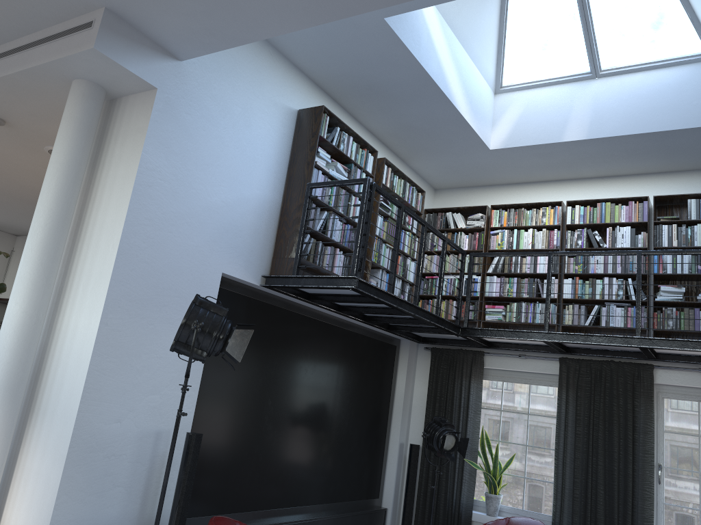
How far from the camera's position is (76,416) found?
3717mm

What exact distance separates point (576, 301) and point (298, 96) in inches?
147

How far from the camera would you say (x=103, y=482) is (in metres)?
3.86

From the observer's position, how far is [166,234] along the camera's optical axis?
434 cm

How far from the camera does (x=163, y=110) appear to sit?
171 inches

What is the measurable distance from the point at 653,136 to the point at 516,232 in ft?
6.01

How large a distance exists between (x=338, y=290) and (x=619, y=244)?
3.28m

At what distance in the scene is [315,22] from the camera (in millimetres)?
3819

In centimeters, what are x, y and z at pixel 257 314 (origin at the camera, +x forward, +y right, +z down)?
(532, -81, 67)

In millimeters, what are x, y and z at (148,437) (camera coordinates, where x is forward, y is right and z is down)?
(4169, -1386, 1369)

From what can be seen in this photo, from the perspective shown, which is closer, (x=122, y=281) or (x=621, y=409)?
(x=122, y=281)

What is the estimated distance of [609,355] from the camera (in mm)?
6472

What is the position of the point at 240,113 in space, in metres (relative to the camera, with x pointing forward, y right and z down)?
(5.03, -0.91, -1.03)

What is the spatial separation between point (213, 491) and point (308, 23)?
142 inches

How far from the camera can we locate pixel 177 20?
157 inches

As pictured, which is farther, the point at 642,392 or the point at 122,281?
the point at 642,392

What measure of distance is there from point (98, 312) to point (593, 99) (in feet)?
17.1

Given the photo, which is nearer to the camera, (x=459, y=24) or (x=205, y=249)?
(x=205, y=249)

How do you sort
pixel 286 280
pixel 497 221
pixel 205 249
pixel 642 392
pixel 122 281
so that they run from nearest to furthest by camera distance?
1. pixel 122 281
2. pixel 205 249
3. pixel 286 280
4. pixel 642 392
5. pixel 497 221

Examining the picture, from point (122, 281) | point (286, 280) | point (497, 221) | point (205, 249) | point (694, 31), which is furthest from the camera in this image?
point (497, 221)

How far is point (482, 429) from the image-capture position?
21.6ft

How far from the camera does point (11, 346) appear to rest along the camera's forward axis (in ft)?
12.6

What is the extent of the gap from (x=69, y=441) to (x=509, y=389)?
4.98 metres
